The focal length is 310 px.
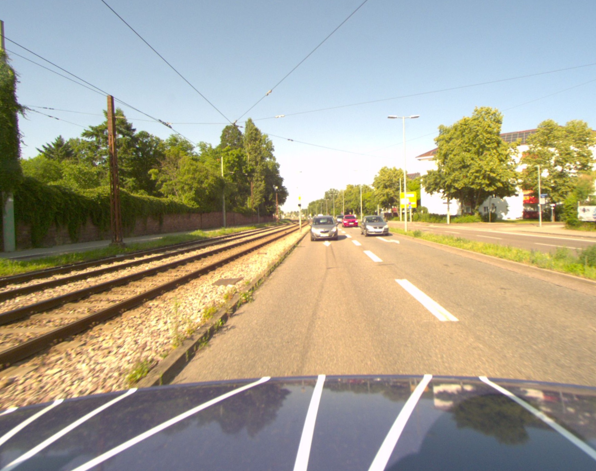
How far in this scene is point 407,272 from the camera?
8421 mm

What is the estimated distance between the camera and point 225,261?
40.8ft

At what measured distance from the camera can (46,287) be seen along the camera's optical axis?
29.5 feet

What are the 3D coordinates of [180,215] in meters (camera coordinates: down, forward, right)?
(-2.20, 33.62, -11.95)

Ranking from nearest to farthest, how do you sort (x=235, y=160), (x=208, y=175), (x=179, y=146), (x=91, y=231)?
1. (x=91, y=231)
2. (x=208, y=175)
3. (x=235, y=160)
4. (x=179, y=146)

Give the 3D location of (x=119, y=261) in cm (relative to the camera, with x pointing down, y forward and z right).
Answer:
(94, 1281, -678)

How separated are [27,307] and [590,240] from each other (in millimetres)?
22768

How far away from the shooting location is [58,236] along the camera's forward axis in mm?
18595

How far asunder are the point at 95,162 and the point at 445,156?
53070mm

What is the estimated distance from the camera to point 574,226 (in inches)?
834

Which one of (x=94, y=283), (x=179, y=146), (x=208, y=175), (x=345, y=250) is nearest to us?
(x=94, y=283)

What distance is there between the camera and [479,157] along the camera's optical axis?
117 ft

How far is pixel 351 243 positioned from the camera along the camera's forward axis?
57.3ft

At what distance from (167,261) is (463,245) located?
12.2 metres

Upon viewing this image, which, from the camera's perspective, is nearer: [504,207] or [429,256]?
[429,256]

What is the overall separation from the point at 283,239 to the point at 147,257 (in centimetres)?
977

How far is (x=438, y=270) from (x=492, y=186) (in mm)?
35067

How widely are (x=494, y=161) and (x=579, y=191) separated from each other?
42.0 feet

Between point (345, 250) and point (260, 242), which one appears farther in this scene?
point (260, 242)

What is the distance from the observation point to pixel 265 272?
941 centimetres

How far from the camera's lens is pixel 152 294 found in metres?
7.60

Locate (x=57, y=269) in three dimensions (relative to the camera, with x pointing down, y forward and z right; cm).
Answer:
(108, 1128, -794)

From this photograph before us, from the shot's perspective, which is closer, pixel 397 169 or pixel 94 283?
pixel 94 283
